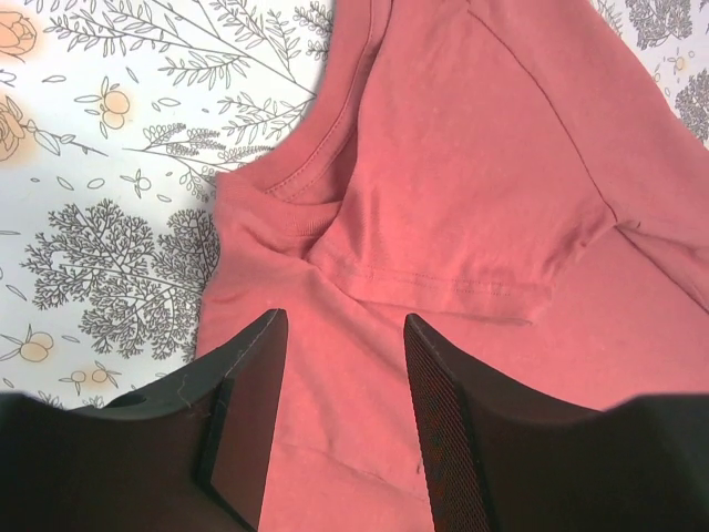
Question: Could you tell me how far apart the spot at pixel (81,135) and the spot at pixel (328,420) really are in millimeters? Answer in a sentence.
Answer: It comes to 199 mm.

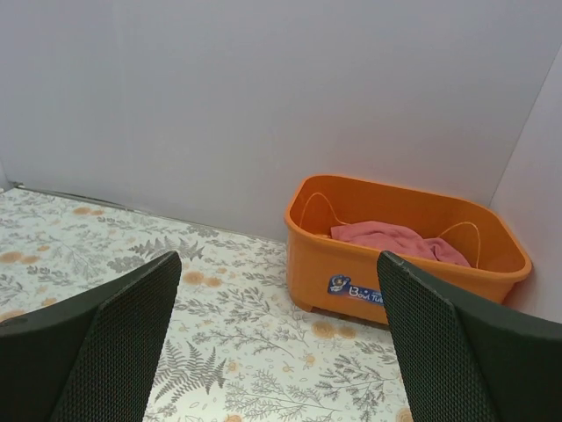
Question: Could you tell me how far apart the spot at pixel (130,95) and the spot at pixel (460,140) really are in millimeters? Answer in a sentence.
Answer: It comes to 702 mm.

